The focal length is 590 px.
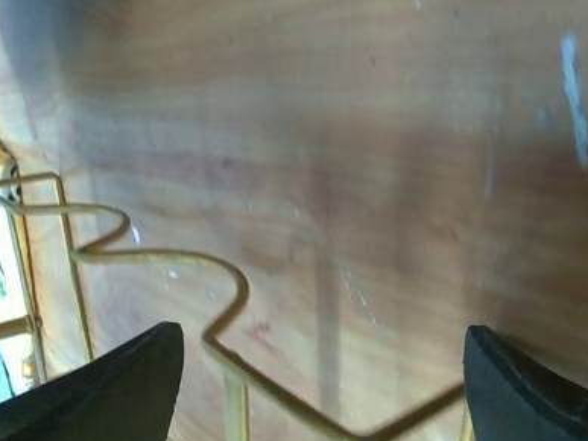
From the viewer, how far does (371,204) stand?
0.172 meters

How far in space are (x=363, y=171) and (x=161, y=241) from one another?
0.508 ft

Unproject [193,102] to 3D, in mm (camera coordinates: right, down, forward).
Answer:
(-39, -46, 244)

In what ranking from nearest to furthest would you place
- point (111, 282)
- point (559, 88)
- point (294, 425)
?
1. point (559, 88)
2. point (294, 425)
3. point (111, 282)

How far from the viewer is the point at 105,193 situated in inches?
13.70

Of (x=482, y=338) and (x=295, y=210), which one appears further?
(x=295, y=210)

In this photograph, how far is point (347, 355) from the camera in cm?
19.6

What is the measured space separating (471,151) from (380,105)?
0.032 meters

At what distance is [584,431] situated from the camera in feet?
0.252

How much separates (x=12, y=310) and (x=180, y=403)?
0.323m

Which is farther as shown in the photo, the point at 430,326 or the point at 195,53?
the point at 195,53

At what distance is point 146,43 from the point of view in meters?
0.266

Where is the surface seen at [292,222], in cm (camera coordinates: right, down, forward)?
(0.0, 0.1, 20.6)

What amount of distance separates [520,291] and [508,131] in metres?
0.038

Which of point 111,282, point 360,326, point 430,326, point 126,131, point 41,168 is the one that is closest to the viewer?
point 430,326

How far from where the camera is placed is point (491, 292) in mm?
143

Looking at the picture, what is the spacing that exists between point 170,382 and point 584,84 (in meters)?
0.111

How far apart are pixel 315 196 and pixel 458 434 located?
8.5 cm

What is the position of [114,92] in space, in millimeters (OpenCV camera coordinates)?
(-88, -63, 305)

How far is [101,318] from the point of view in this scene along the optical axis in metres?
0.411

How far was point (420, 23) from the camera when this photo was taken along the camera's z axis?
0.146 metres

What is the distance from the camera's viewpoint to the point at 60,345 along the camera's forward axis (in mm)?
526

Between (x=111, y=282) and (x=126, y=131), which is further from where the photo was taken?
(x=111, y=282)
